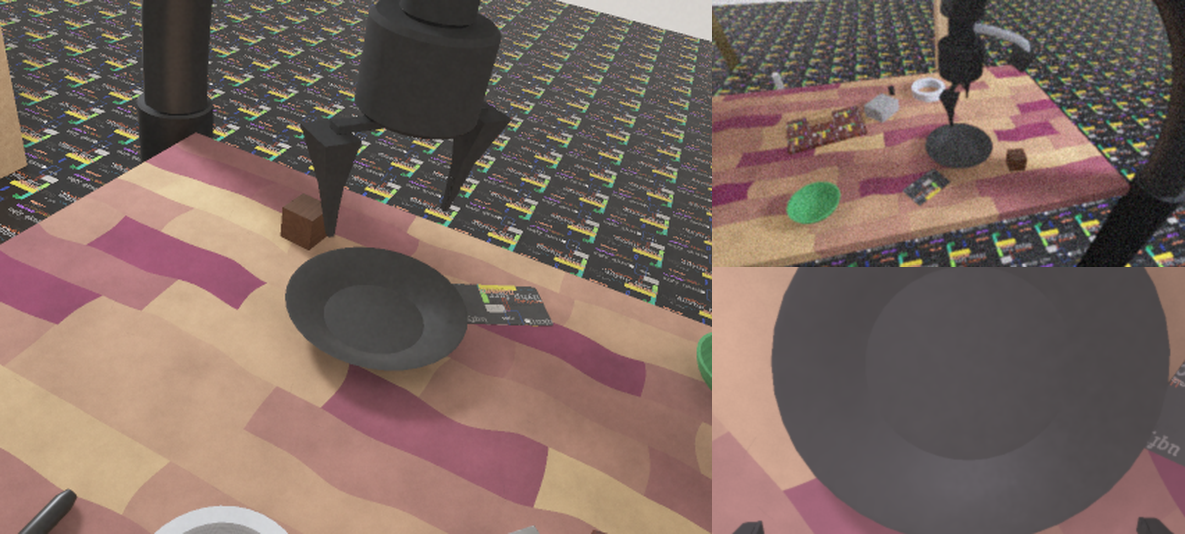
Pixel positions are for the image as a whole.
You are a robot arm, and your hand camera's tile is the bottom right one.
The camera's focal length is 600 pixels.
[request] How much distance separates the camera from the spot at <781, 505> in mm?
[reply] 287 mm.
[request] How much distance separates the camera from the plate at <971, 359> in mm?
[reply] 249 mm.
[request] How much distance separates the camera from the spot at <853, 432> in mm?
[reply] 257 mm.
[request] How much distance separates the camera from the spot at <960, 478> in mm?
[reply] 270 mm.
[request] How much distance separates the camera from the spot at <986, 451> in mm?
[reply] 268 mm.
[request] How much distance separates the camera from the spot at <894, 300> in mm?
[reply] 239 mm.
[request] Please tell me the depth of the spot at <1008, 518> as seen from the camera. Measure in mm.
[reply] 266 mm.
